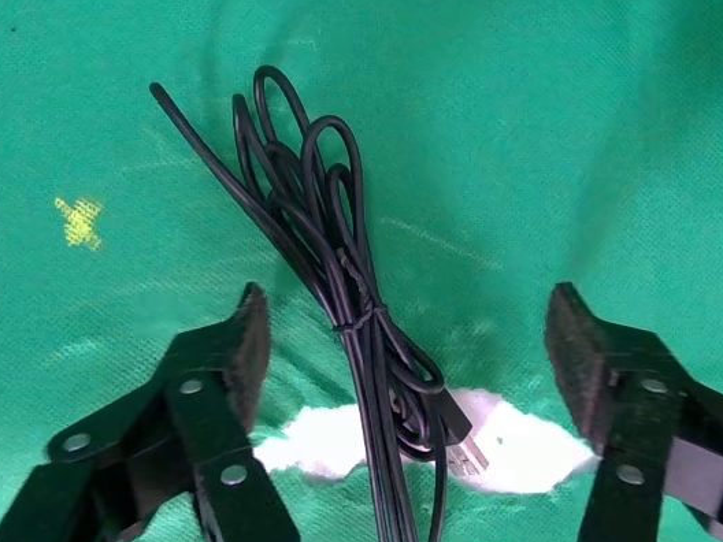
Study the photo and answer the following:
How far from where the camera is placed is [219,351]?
121mm

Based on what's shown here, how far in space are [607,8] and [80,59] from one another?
151 mm

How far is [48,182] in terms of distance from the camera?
0.168 metres

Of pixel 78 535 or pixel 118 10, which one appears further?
pixel 118 10

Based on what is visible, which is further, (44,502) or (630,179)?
(630,179)

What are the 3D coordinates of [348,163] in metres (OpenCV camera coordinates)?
(-0.004, -0.031, 0.173)

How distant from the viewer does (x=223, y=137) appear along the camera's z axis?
0.558 ft

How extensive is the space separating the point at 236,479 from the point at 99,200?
0.111m

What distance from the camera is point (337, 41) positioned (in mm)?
170

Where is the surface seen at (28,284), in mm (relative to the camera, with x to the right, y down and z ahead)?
(-95, 4, 170)

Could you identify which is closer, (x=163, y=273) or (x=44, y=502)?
(x=44, y=502)

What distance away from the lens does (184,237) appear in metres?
0.172

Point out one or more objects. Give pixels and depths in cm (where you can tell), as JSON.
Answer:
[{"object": "USB plug", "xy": [464, 448], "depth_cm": 18.2}, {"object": "mouse cable", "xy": [332, 245]}]

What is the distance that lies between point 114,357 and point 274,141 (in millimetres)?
78

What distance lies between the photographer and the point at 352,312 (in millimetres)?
169

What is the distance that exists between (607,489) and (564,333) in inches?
2.43

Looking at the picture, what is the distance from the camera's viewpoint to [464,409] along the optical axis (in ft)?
0.593

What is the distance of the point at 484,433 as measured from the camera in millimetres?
182
